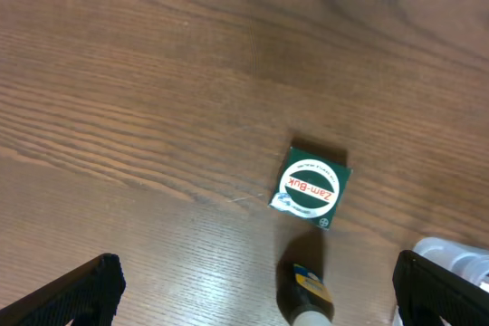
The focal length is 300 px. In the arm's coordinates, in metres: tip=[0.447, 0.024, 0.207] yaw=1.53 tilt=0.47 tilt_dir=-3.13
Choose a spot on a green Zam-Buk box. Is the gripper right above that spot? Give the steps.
Green Zam-Buk box: pixel (312, 182)
Where the gripper would land: (255, 197)
Gap right in the picture ≈ 0.054 m
Gap up in the picture ≈ 0.018 m
Picture right, in the arm's axes = (cos(yaw), sin(yaw)) = (cos(1.53), sin(1.53)) = (0.041, 0.999)
Picture up, in the arm's axes = (-sin(yaw), cos(yaw)) = (-0.999, 0.041)
Move = gap right · picture right + gap up · picture up = 0.054 · (0.041, 0.999) + 0.018 · (-0.999, 0.041) = (-0.016, 0.055) m
New position = tip + move = (0.447, 0.024) + (-0.016, 0.055) = (0.431, 0.079) m
Length of the move = √((-0.016)² + 0.055²) = 0.057 m
Lined up (within 0.02 m)? 0.057 ≥ 0.02, so no
